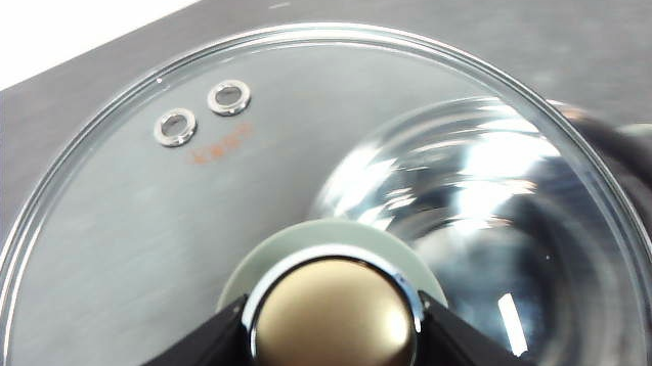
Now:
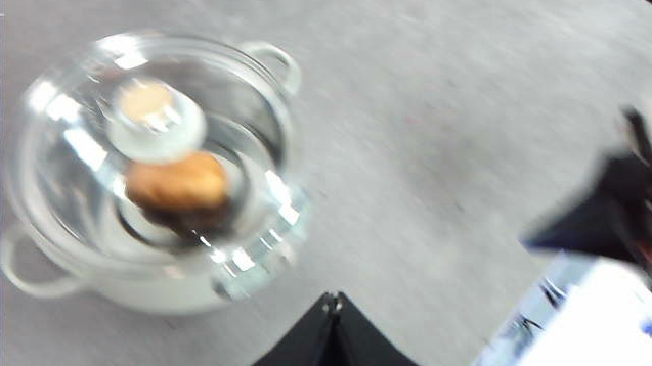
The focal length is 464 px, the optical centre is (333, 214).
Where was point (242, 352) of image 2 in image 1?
out of view
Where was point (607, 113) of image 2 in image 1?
out of view
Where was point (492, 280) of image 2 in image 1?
out of view
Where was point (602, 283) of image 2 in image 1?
out of view
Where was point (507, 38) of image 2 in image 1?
out of view
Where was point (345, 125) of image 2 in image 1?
out of view
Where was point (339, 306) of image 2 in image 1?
on the gripper
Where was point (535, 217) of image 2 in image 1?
out of view
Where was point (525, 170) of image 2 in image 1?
out of view
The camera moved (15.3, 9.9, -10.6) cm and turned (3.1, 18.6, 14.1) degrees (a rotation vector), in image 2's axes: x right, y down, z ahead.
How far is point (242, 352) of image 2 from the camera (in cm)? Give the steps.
Same point in image 1: out of view, so can't triangulate
Estimated depth ~ 47.1 cm
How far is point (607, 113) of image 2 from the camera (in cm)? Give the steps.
Same point in image 1: out of view, so can't triangulate
Estimated depth ~ 64.3 cm
